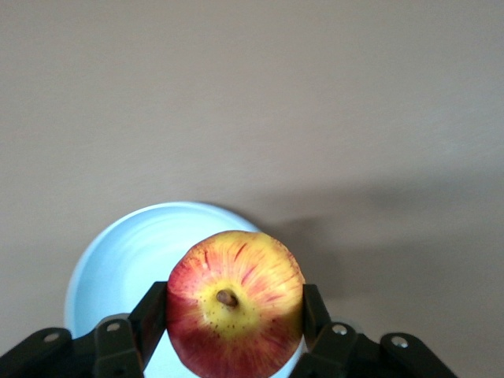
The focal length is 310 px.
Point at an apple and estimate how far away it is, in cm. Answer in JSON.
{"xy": [235, 303], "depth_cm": 13.5}
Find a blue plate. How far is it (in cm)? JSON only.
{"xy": [117, 259], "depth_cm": 27.1}
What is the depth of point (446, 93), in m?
0.260
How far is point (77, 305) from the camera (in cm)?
26.3
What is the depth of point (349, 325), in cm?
11.5
